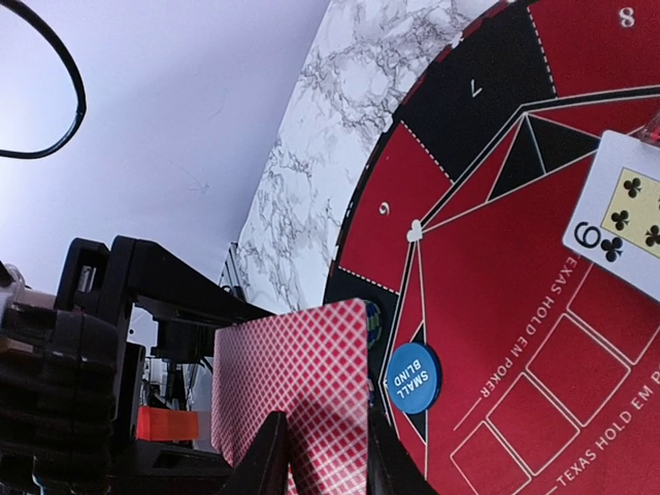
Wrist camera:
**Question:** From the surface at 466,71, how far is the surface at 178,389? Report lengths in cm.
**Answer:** about 128.7 cm

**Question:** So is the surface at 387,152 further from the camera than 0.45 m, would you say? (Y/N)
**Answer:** N

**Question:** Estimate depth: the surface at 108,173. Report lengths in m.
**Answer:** about 0.546 m

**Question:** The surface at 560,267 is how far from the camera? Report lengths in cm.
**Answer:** about 14.9 cm

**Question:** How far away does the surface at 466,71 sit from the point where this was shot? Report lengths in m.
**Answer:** about 0.220 m

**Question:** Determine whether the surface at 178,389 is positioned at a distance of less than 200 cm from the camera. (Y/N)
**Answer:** Y

